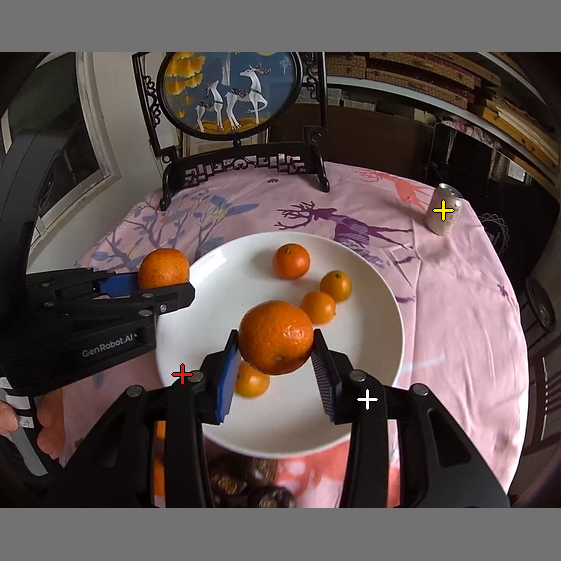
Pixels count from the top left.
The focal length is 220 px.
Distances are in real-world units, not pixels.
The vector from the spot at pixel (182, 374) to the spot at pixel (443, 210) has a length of 463 millimeters.
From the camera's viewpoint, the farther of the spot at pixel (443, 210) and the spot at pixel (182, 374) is the spot at pixel (443, 210).
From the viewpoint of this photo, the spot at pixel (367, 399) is 60 millimeters away.
